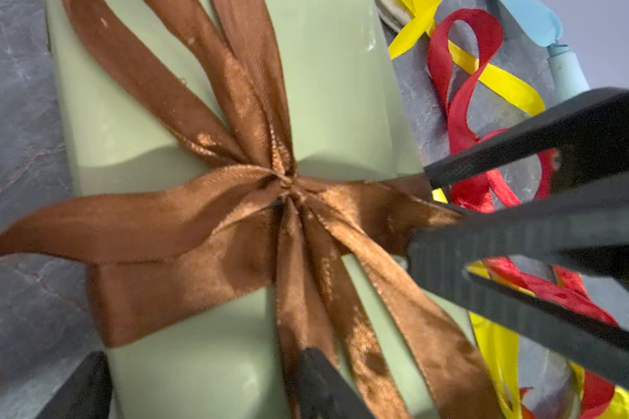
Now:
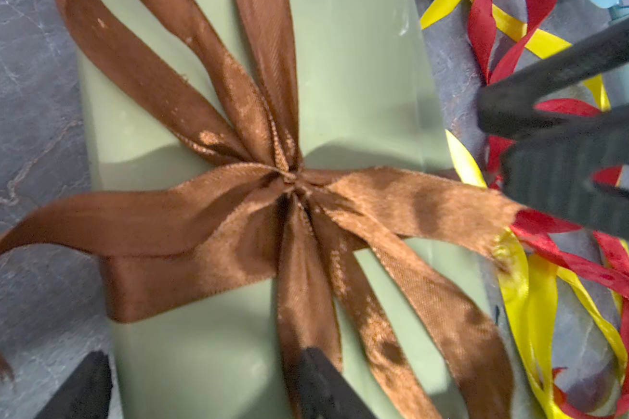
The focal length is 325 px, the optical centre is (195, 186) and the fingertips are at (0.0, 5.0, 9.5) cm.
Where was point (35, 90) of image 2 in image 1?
[1, 118]
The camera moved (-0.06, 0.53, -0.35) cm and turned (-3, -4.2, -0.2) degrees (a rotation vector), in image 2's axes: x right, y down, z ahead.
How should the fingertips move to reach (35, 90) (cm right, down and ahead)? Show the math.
Match in image 1: (1, 118)
Lens distortion: small, but non-square pixels can throw off triangulation
Depth: about 14.6 cm
Right of the camera: about -7.2 cm
Down from the camera: about -4.0 cm
From the fingertips = (right, down, depth) - fingertips = (-7.2, -4.0, 14.6) - (0.0, 5.0, 9.5) = (-7.2, -9.0, 5.1) cm
Between the fingers? no
